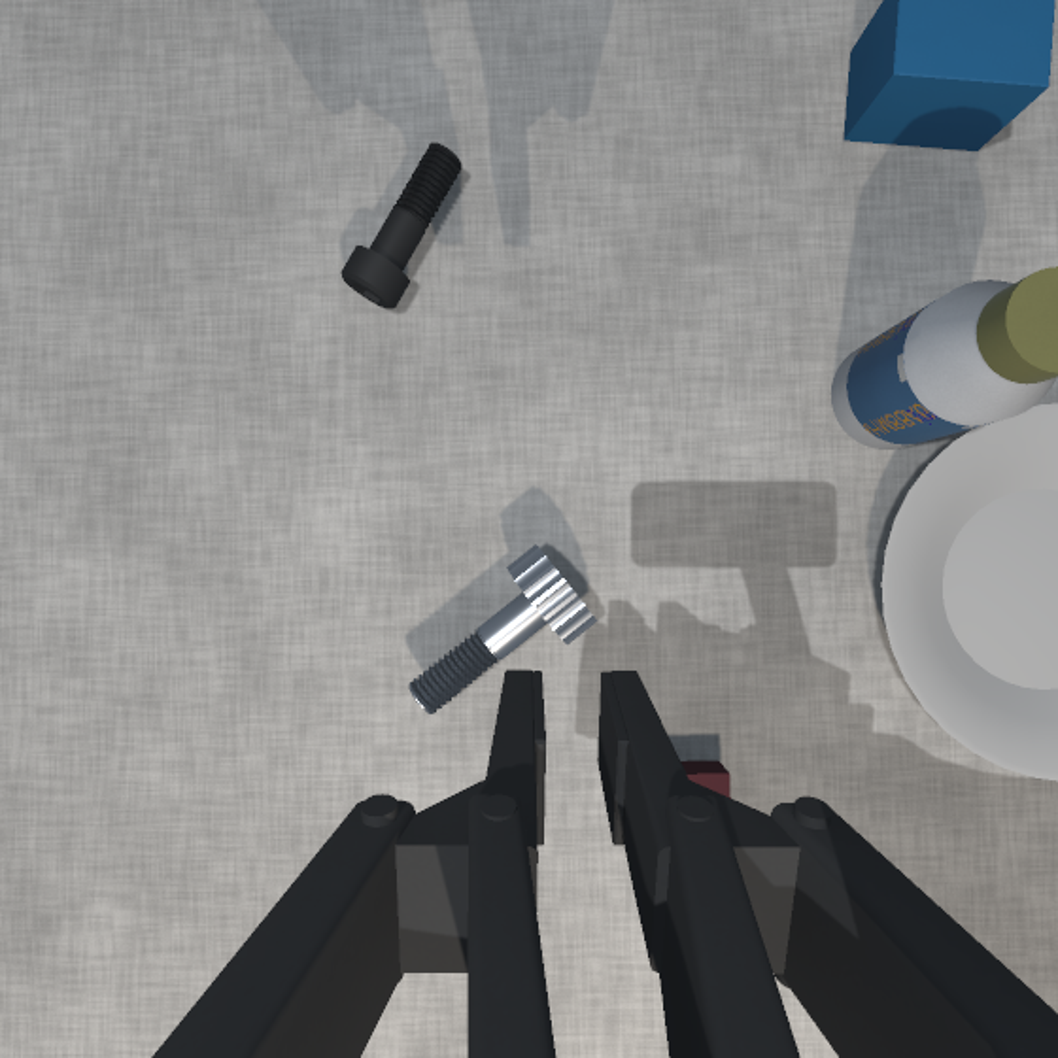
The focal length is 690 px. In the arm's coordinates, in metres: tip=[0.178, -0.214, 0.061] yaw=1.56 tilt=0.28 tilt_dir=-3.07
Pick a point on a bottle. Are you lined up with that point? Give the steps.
Bottle: at (953, 363)
Where the gripper would land: (551, 626)
Error right in the image ≈ 0.122 m
Error up in the image ≈ 0.090 m
Image right, in the arm's axes = (cos(yaw), sin(yaw)) = (cos(1.56), sin(1.56)) = (0.011, 1.000)
Image up, in the arm's axes = (-sin(yaw), cos(yaw)) = (-1.000, 0.011)
Move = error right × image right + error up × image up = 0.122 × (0.011, 1.000) + 0.090 × (-1.000, 0.011) = (-0.089, 0.123) m
New position = tip + move = (0.178, -0.214) + (-0.089, 0.123) = (0.089, -0.091) m
Length of the move = √((-0.089)² + 0.123²) = 0.152 m
Lined up (within 0.02 m)? 0.152 ≥ 0.02, so no
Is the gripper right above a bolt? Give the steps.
Bolt: at (507, 630)
Where the gripper would land: (551, 626)
Error right in the image ≈ -0.017 m
Error up in the image ≈ 0.001 m
Image right, in the arm's axes = (cos(yaw), sin(yaw)) = (cos(1.56), sin(1.56)) = (0.011, 1.000)
Image up, in the arm's axes = (-sin(yaw), cos(yaw)) = (-1.000, 0.011)
Move = error right × image right + error up × image up = -0.017 × (0.011, 1.000) + 0.001 × (-1.000, 0.011) = (-0.001, -0.017) m
New position = tip + move = (0.178, -0.214) + (-0.001, -0.017) = (0.177, -0.231) m
Length of the move = √((-0.001)² + (-0.017)²) = 0.017 m
Lined up (within 0.02 m)? 0.017 < 0.02, so yes
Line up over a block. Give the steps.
Block: at (947, 70)
Where the gripper would land: (551, 626)
Error right in the image ≈ 0.141 m
Error up in the image ≈ 0.207 m
Image right, in the arm's axes = (cos(yaw), sin(yaw)) = (cos(1.56), sin(1.56)) = (0.011, 1.000)
Image up, in the arm's axes = (-sin(yaw), cos(yaw)) = (-1.000, 0.011)
Move = error right × image right + error up × image up = 0.141 × (0.011, 1.000) + 0.207 × (-1.000, 0.011) = (-0.205, 0.143) m
New position = tip + move = (0.178, -0.214) + (-0.205, 0.143) = (-0.027, -0.071) m
Length of the move = √((-0.205)² + 0.143²) = 0.250 m
Lined up before moving (within 0.02 m)? 0.250 ≥ 0.02, so no
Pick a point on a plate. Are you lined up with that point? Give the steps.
Plate: at (983, 592)
Where the gripper would land: (551, 626)
Error right in the image ≈ 0.177 m
Error up in the image ≈ 0.016 m
Image right, in the arm's axes = (cos(yaw), sin(yaw)) = (cos(1.56), sin(1.56)) = (0.011, 1.000)
Image up, in the arm's axes = (-sin(yaw), cos(yaw)) = (-1.000, 0.011)
Move = error right × image right + error up × image up = 0.177 × (0.011, 1.000) + 0.016 × (-1.000, 0.011) = (-0.014, 0.177) m
New position = tip + move = (0.178, -0.214) + (-0.014, 0.177) = (0.164, -0.037) m
Length of the move = √((-0.014)² + 0.177²) = 0.178 m
Lined up (within 0.02 m)? 0.178 ≥ 0.02, so no
